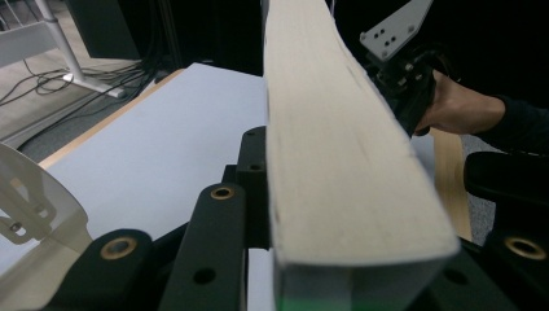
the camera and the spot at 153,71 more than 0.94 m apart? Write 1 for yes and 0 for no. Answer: 1
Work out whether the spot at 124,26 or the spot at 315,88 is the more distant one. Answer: I think the spot at 124,26.
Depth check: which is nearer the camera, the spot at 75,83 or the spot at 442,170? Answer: Going with the spot at 442,170.
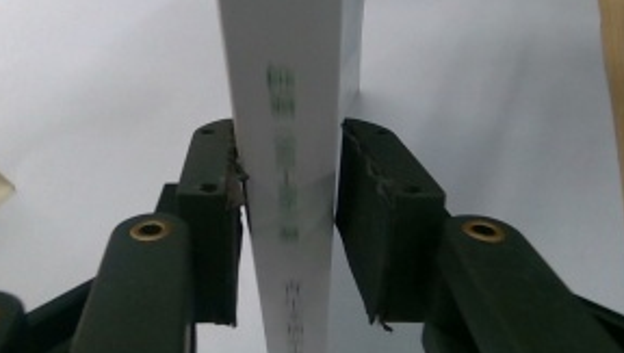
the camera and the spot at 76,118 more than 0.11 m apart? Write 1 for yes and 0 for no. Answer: 1
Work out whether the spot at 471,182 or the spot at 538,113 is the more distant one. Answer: I think the spot at 538,113.
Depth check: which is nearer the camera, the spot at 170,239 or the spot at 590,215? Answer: Going with the spot at 170,239.
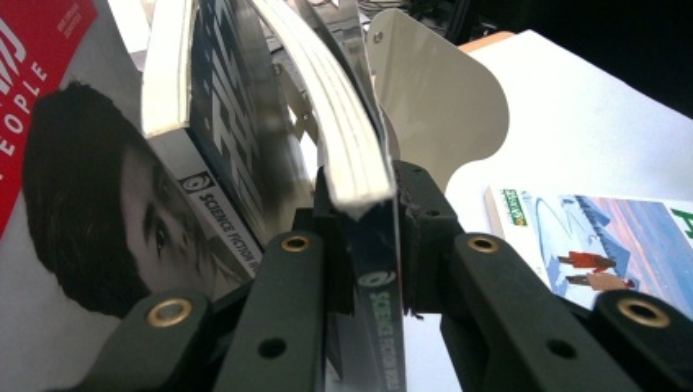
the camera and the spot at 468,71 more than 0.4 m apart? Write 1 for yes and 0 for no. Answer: 0
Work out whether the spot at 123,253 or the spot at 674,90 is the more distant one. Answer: I think the spot at 674,90.
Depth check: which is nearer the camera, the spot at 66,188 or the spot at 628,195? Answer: Going with the spot at 66,188.
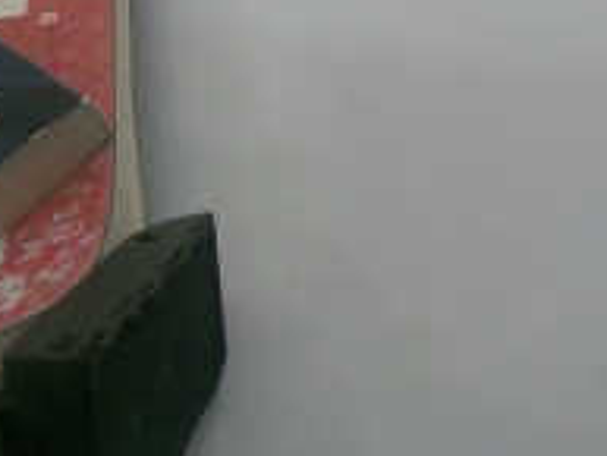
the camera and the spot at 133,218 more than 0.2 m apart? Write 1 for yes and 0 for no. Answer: 0
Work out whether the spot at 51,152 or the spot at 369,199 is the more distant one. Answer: I think the spot at 369,199.
